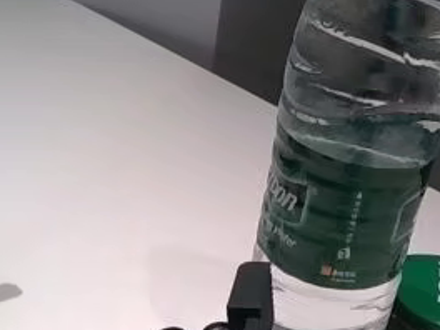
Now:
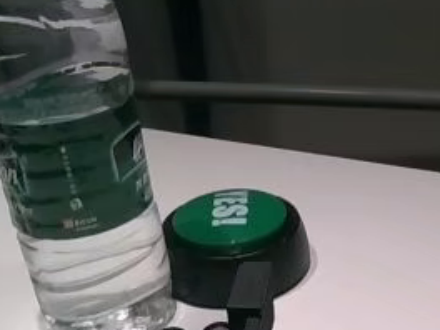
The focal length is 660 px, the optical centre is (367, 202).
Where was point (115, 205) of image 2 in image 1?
[376, 266]
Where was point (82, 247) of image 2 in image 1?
[327, 298]
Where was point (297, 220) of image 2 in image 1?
out of view
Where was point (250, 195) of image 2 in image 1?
out of view
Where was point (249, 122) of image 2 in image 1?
hidden
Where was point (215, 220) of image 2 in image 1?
out of view
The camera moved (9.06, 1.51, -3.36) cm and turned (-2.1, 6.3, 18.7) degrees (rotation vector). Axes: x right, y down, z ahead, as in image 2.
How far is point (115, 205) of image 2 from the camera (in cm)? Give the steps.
Same point in image 1: (376, 266)
Lens distortion: small
With the camera's turn undone = (376, 266) rotated by (2.1, -6.3, -18.7) degrees = (321, 248)
Parallax in x = 321 - 115 = 206 px
Pixels from centre = 321 - 367 = -46 px
Depth = (focal length * move right - pixels from centre * move ahead) / parallax = (660 * 9.06 - (-46) * (-3.36)) / 206 = (5979.6 - 154.56) / 206 = 5825.04 / 206 = 28.3 cm
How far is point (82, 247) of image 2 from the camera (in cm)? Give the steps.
Same point in image 1: (327, 298)
Lens distortion: small
With the camera's turn undone = (327, 298) rotated by (2.1, -6.3, -18.7) degrees = (284, 294)
Parallax in x = 284 - 82 = 202 px
Pixels from centre = 284 - 367 = -83 px
Depth = (focal length * move right - pixels from centre * move ahead) / parallax = (660 * 9.06 - (-83) * (-3.36)) / 202 = (5979.6 - 278.88) / 202 = 5700.72 / 202 = 28.2 cm
